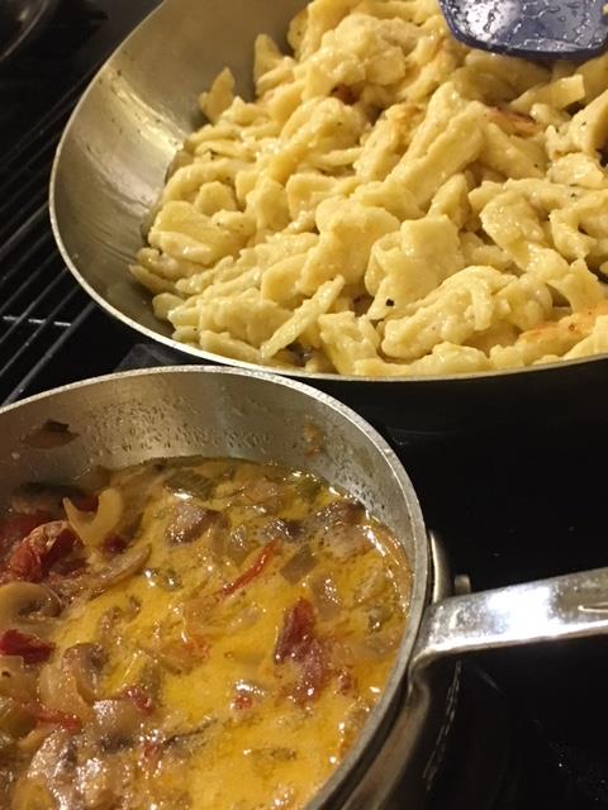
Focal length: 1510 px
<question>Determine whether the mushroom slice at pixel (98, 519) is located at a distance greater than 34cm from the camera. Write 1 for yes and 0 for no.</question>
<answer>1</answer>
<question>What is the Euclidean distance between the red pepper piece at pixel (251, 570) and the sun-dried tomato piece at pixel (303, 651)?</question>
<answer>4.9cm</answer>
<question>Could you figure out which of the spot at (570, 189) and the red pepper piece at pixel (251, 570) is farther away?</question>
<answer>the spot at (570, 189)</answer>
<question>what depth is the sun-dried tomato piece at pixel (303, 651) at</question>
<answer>50.9cm</answer>
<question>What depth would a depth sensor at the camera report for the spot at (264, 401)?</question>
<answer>56.6cm</answer>
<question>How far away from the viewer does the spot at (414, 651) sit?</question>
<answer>43.8cm</answer>
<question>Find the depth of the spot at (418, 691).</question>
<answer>44.8cm</answer>
